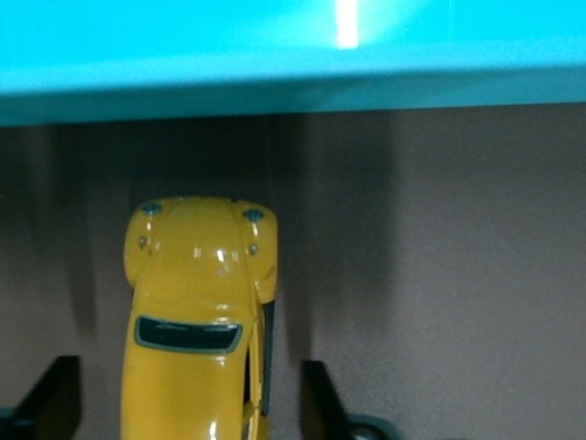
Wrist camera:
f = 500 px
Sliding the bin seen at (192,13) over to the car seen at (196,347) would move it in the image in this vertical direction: down.
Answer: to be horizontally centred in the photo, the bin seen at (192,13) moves right.
